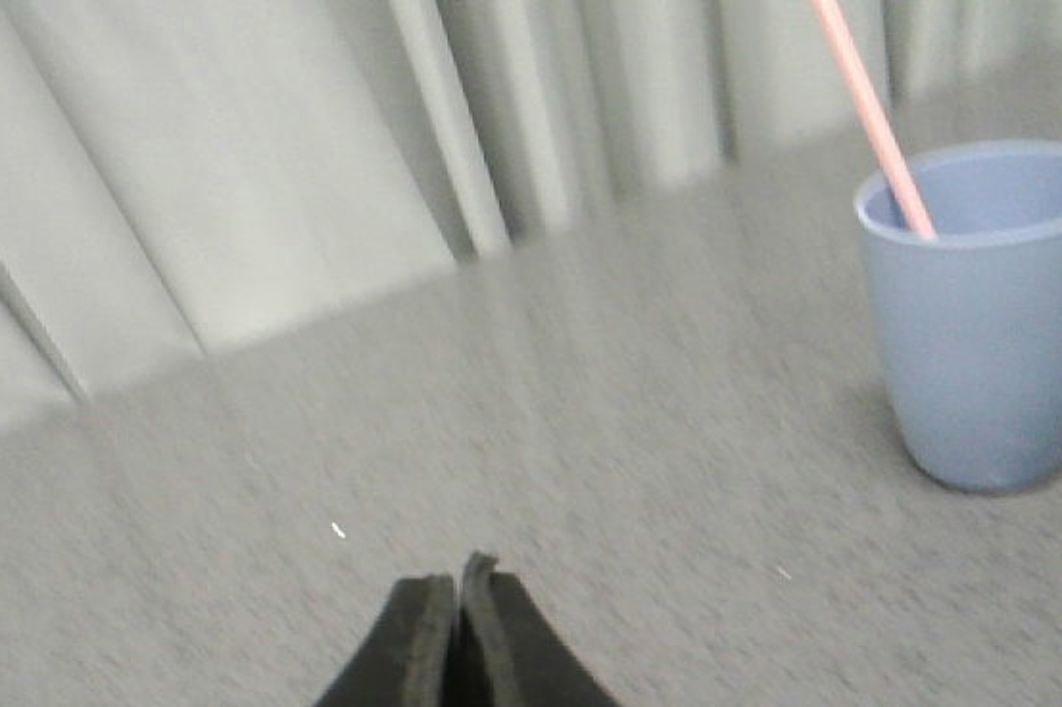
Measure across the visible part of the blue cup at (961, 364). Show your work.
Physical size ≈ 12.5 cm
Edges: (961, 146), (961, 488)
Size in the image = 488 - 146 = 342 px
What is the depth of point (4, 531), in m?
0.542
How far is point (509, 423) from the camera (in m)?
0.484
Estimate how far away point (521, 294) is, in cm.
61.7
